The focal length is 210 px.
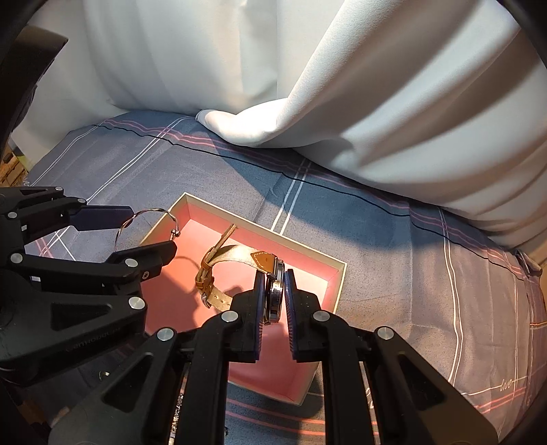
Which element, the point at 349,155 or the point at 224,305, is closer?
the point at 224,305

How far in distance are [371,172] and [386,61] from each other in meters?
0.158

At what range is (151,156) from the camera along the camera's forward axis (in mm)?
345

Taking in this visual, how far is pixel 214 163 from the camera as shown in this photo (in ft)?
1.118

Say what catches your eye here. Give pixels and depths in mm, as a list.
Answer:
- tan-strapped watch (239, 255): 122 mm

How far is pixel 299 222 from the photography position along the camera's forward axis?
0.955 feet

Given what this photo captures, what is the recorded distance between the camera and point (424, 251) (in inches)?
11.00

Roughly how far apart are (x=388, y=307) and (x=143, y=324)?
256mm

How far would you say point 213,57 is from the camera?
266 millimetres

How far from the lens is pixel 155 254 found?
0.113m

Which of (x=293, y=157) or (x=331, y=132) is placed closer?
(x=331, y=132)

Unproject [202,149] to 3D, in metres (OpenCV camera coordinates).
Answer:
(-0.133, -0.136, 0.367)

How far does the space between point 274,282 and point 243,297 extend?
2.2cm

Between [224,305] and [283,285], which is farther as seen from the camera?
[224,305]

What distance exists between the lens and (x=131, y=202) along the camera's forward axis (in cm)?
27.2

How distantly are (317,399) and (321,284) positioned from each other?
137 mm

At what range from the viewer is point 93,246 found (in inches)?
8.38

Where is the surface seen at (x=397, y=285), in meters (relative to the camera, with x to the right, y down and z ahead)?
(0.165, 0.085, 0.235)
